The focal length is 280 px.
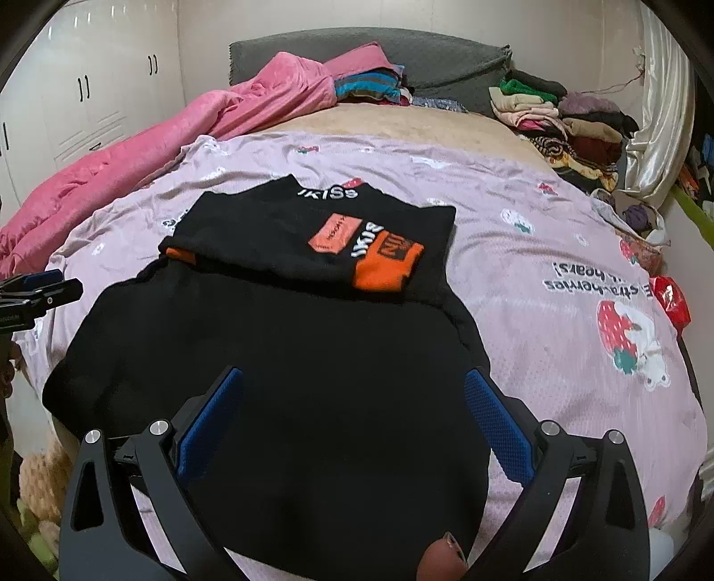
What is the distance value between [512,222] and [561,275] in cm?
13.3

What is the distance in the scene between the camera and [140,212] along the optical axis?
15.57 inches

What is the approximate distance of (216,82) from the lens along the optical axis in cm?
175.5

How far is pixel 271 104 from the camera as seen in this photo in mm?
902

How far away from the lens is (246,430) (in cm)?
16.4

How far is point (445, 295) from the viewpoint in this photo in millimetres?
258

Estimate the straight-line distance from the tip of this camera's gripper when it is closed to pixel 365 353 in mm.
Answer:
87

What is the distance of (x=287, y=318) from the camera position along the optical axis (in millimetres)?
239

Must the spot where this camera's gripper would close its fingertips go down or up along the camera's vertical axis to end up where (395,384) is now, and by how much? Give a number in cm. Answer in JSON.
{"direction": "down", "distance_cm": 3.1}

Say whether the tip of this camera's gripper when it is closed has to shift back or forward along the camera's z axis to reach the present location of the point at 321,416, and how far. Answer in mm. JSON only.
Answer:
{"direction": "forward", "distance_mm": 47}

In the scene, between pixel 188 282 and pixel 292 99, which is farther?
pixel 292 99

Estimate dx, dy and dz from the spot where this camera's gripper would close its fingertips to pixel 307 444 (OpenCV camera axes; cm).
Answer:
(-3.3, 6.4, 3.2)

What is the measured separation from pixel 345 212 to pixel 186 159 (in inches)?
24.58

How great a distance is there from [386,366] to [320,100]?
1410mm

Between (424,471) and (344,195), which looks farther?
(344,195)

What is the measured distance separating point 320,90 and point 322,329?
1.43 m

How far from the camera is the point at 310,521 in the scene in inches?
4.90

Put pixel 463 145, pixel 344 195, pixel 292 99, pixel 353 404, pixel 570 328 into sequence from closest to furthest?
1. pixel 353 404
2. pixel 570 328
3. pixel 344 195
4. pixel 463 145
5. pixel 292 99

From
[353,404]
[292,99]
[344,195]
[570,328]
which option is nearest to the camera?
[353,404]

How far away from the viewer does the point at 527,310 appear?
252mm

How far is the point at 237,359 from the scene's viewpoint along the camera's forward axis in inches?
8.03

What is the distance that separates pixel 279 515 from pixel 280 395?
0.09 metres

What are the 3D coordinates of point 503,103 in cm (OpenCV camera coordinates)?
(93.6, -120.3, 122.4)

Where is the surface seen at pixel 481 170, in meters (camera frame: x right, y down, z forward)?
(0.295, -0.288, 0.545)

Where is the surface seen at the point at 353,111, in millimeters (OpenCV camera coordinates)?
(-9, -913, 1150)

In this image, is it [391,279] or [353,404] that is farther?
[391,279]

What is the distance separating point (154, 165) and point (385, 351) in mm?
785
